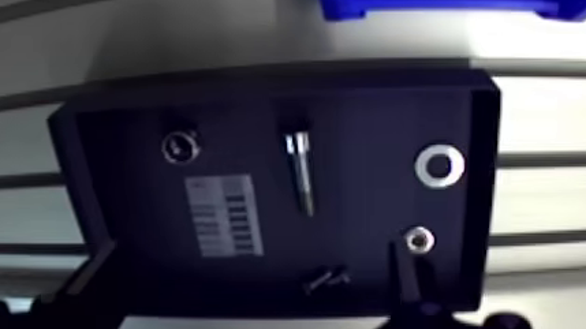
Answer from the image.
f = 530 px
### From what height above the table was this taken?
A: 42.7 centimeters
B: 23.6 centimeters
B

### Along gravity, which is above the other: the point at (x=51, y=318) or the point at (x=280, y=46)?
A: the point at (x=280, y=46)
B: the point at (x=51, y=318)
B

